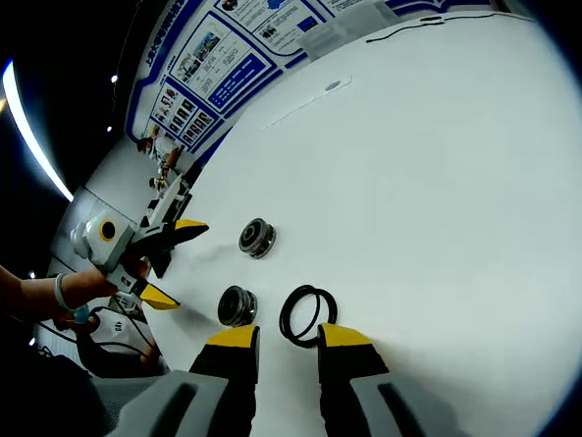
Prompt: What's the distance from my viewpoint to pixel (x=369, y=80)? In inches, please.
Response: 11.6 in

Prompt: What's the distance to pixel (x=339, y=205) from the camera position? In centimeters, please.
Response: 18.6 cm

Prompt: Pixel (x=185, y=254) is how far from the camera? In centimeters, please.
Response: 41.0 cm

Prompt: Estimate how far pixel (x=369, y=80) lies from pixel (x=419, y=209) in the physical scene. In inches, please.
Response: 11.8 in

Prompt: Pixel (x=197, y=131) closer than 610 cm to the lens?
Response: Yes

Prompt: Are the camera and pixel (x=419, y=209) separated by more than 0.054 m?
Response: Yes

